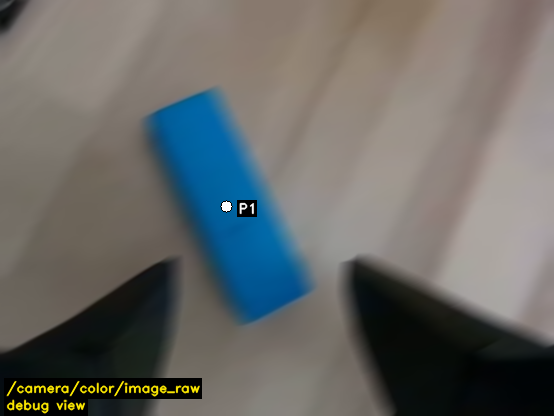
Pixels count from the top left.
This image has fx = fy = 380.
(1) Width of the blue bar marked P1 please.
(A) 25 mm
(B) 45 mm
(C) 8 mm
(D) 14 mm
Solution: (A) 25 mm
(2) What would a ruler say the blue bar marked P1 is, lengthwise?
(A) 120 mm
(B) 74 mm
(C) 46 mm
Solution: (B) 74 mm
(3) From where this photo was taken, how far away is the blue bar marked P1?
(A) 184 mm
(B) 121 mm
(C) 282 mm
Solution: (B) 121 mm
